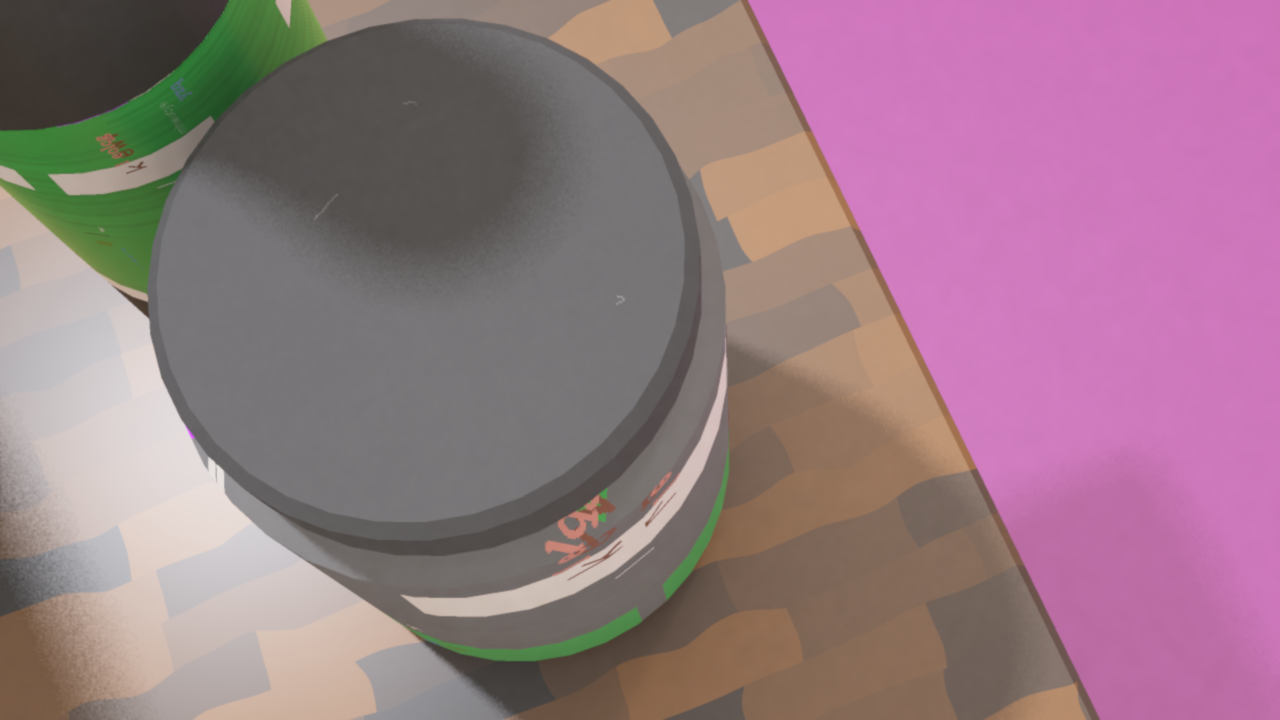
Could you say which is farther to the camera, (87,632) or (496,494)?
(87,632)

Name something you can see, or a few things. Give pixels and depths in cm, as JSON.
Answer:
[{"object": "jar", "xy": [453, 333], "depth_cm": 20.6}]

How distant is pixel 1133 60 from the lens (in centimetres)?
114.0

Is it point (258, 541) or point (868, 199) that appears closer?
point (258, 541)

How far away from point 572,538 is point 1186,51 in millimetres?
1041

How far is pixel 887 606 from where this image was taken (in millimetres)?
304

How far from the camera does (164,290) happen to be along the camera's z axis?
21.0 cm

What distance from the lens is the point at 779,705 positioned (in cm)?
30.0

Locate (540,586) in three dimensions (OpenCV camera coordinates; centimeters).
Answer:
(-1.5, 3.3, 22.8)

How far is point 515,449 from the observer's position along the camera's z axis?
20.1 cm

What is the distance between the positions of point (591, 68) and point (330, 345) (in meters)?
0.053

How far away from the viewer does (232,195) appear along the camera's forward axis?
0.214 metres

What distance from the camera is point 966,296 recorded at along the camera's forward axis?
1.093 metres

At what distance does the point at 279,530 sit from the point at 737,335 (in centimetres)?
12.9

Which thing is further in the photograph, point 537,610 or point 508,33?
point 537,610

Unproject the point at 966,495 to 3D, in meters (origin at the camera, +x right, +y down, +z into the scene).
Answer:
(0.065, 0.027, 0.310)

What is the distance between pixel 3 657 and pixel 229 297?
0.468 ft

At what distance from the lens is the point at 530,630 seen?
263mm
